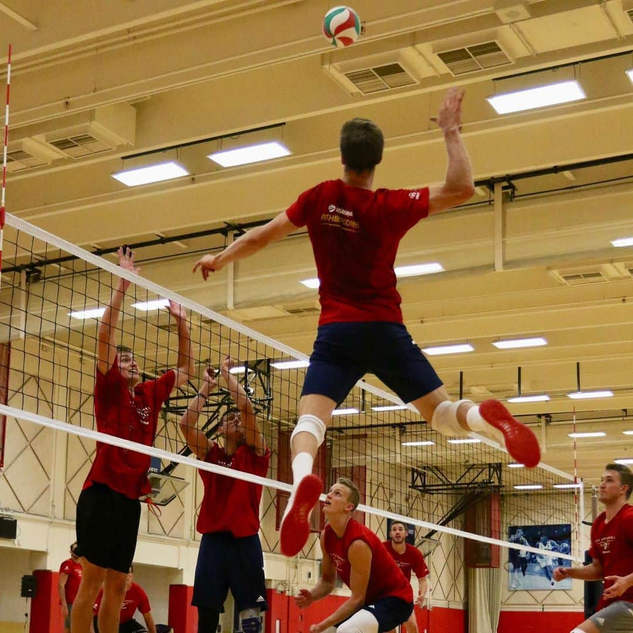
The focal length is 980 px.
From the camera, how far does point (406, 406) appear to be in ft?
20.6

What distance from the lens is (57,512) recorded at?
19.2 meters

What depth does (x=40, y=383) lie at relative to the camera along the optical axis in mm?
19531

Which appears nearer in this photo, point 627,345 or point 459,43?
point 459,43

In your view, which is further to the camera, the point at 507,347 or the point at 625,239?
the point at 507,347

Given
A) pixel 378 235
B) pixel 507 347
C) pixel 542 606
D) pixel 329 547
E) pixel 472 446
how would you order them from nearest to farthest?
pixel 378 235 < pixel 329 547 < pixel 507 347 < pixel 472 446 < pixel 542 606

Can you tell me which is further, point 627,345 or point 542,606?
point 542,606

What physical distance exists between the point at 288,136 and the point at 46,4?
9.93ft

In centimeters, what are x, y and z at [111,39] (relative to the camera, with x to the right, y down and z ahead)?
(-196, -265, 941)

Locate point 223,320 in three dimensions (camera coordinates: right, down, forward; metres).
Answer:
(-0.73, 0.03, 7.68)

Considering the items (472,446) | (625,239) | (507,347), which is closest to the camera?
(625,239)

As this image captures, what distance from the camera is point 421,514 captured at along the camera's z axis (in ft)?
105

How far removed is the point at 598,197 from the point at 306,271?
12.6ft

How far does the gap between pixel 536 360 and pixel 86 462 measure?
937 cm

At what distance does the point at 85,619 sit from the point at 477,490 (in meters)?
23.5

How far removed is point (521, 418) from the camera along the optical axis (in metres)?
25.8

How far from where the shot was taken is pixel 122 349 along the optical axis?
6738 millimetres

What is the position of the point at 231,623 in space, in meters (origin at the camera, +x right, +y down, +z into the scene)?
(-2.08, 7.55, 24.16)

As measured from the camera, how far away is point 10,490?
715 inches

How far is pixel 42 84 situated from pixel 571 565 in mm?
23451

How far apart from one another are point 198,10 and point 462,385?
42.6ft

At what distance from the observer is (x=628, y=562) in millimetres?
7340

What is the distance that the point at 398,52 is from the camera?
28.4 feet
